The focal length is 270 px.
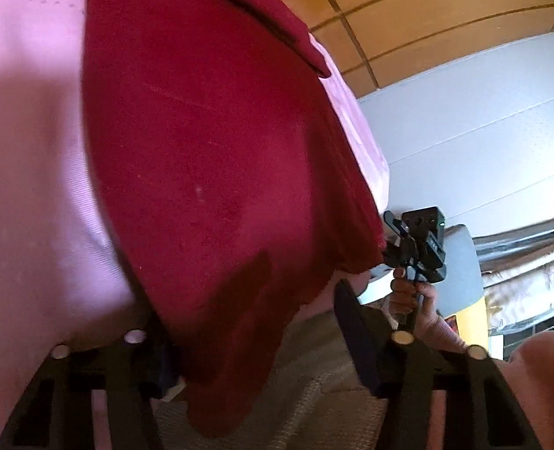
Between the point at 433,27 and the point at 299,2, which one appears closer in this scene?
the point at 299,2

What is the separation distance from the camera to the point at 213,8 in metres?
0.195

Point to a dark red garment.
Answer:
(206, 144)

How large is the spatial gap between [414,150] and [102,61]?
54.92 inches

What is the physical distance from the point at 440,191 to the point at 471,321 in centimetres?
65.9

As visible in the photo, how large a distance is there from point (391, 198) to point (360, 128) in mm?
679

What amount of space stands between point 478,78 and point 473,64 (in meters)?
0.079

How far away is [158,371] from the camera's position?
67mm

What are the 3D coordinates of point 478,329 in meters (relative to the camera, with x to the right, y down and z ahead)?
(0.963, 0.499, 0.951)

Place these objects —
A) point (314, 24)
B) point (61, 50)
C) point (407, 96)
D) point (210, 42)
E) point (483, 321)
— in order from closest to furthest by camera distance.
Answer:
1. point (61, 50)
2. point (210, 42)
3. point (314, 24)
4. point (483, 321)
5. point (407, 96)

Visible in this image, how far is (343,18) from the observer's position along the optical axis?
66.5cm

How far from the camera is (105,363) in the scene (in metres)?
0.063

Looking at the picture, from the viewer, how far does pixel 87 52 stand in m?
0.094

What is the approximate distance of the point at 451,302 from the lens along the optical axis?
3.230 feet

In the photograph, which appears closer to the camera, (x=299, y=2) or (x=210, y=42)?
(x=210, y=42)

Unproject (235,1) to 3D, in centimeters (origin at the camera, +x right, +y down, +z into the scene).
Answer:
(-4.4, -25.2, 22.5)

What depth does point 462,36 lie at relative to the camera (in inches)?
29.93

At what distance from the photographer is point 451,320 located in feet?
3.030
